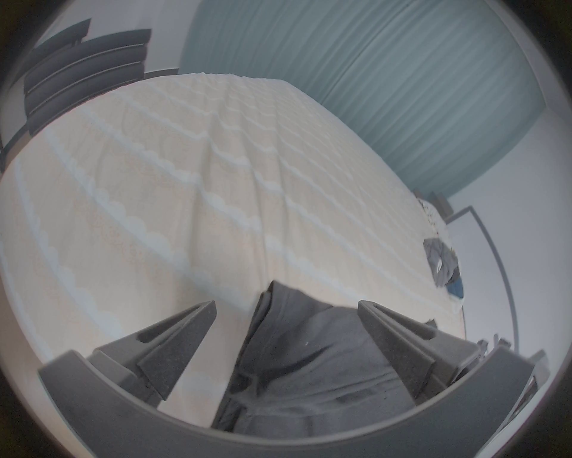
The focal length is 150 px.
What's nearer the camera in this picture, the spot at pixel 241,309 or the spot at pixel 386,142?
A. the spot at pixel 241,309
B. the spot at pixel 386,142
A

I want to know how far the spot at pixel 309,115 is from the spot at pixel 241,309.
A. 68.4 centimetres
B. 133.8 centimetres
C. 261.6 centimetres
A

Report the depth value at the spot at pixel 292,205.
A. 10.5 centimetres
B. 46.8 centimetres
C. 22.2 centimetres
C

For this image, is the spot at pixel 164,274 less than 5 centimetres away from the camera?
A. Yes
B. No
B

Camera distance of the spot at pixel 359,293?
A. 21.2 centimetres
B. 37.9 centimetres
A

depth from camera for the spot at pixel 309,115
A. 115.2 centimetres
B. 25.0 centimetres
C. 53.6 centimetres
C

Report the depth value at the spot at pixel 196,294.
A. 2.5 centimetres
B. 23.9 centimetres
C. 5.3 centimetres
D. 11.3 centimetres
D

